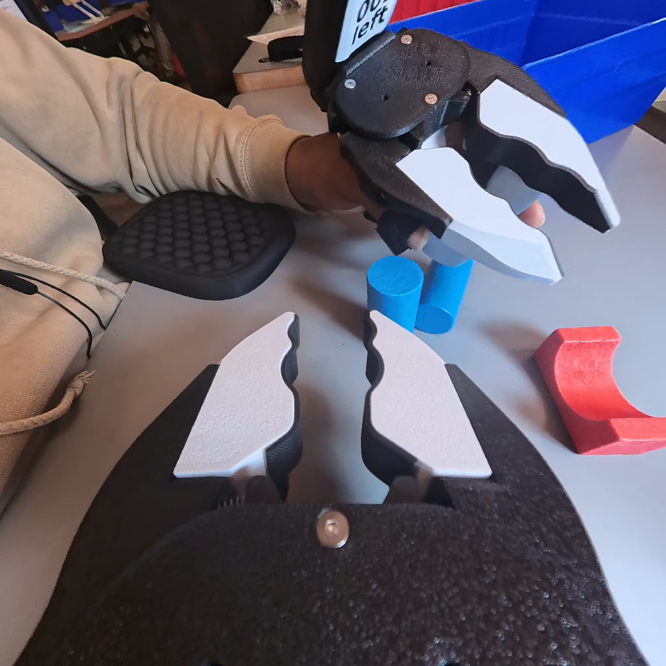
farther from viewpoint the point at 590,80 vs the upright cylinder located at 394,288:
The point at 590,80.
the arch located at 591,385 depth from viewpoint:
15.5 centimeters.
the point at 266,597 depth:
4.2 centimeters.
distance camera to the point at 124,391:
19.4 centimeters.
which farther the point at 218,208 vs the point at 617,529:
The point at 218,208.
